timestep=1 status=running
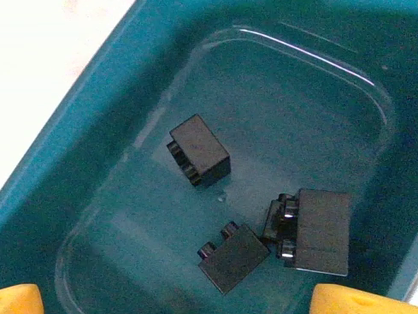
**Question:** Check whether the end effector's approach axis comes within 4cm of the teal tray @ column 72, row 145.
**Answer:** nope

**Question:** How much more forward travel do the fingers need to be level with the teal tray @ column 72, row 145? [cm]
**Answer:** 9.9

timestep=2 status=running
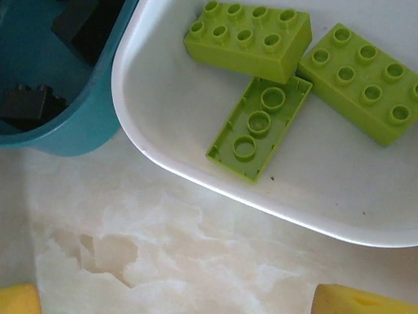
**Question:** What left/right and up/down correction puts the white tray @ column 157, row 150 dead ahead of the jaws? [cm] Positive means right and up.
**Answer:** (-0.7, 2.0)

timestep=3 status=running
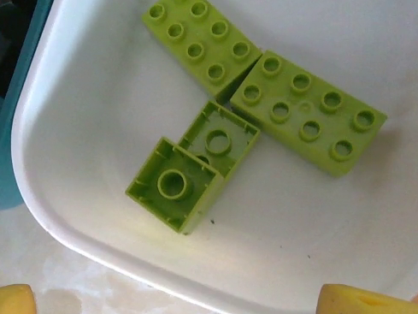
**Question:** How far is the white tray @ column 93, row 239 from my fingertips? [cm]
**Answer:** 4.9

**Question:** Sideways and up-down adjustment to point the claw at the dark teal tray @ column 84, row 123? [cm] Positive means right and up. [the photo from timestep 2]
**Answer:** (-4.6, 2.2)

